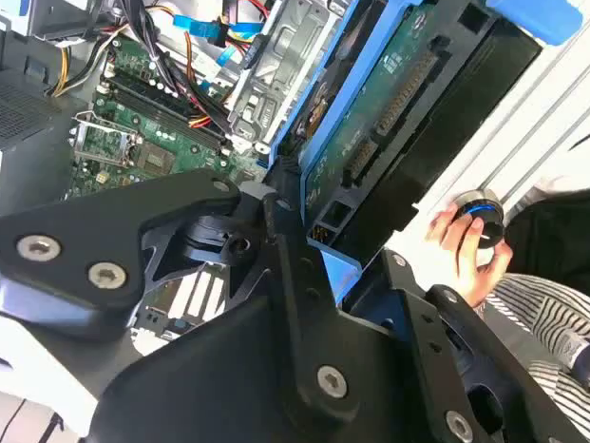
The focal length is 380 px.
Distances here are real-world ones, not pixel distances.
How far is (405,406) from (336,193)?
6.2 centimetres

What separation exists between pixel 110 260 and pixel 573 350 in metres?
0.812

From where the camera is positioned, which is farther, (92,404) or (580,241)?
(580,241)

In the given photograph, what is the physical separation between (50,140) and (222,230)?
38.3 cm

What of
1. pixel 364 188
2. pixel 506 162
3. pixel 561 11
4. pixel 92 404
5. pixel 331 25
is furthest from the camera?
pixel 506 162

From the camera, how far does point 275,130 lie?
306 mm

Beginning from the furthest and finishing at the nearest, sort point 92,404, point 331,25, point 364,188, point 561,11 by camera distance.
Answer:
point 331,25 → point 364,188 → point 561,11 → point 92,404

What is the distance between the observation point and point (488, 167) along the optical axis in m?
0.485

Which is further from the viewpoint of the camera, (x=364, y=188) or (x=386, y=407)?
(x=364, y=188)

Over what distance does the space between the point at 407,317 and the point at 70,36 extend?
1.179 feet

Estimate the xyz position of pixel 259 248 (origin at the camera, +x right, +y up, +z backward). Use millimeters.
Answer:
(-10, -8, -107)

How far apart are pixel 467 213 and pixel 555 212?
38.3cm

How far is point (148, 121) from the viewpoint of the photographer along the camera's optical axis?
445 millimetres

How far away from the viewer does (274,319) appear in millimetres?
77

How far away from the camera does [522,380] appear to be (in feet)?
0.298

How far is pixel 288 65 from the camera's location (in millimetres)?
282

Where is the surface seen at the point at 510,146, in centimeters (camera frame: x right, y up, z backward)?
(27.1, 9.4, -46.9)

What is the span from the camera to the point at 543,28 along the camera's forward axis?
0.087m

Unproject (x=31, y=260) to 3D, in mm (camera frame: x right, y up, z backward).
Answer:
(-42, -6, -60)

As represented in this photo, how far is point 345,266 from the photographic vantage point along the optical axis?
12.2 centimetres

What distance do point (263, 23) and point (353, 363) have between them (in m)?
0.318

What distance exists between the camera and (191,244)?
0.105 meters

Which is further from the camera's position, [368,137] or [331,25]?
[331,25]
